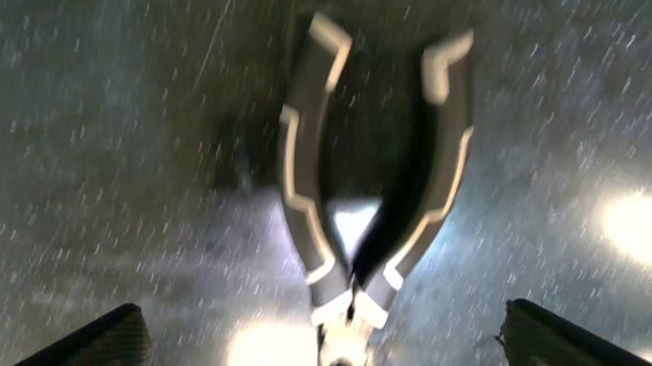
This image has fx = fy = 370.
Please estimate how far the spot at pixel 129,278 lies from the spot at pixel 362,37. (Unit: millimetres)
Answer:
117
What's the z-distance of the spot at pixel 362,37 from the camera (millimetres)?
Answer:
110
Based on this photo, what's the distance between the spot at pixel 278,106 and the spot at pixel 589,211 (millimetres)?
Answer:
116
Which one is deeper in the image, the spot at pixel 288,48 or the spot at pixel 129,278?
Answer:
spot at pixel 129,278
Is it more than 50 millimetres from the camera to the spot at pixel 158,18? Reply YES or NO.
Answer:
YES
